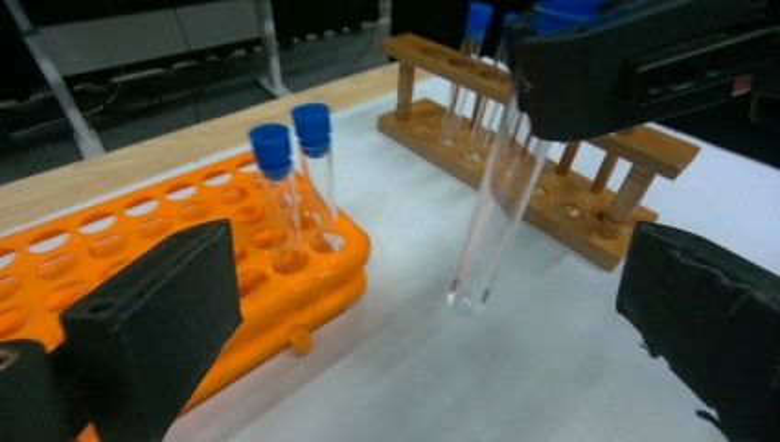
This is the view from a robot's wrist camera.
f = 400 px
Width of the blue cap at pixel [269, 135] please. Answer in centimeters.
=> Around 1.3 centimeters.
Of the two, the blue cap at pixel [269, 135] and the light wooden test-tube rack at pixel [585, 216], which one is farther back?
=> The light wooden test-tube rack.
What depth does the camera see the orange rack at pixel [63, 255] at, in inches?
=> Around 7.8 inches.
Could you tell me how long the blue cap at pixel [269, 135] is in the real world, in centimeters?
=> Around 2.2 centimeters.
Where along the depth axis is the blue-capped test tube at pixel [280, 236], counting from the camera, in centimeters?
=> Around 18.8 centimeters.
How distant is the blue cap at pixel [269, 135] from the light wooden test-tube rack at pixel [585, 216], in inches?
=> Around 9.1 inches.
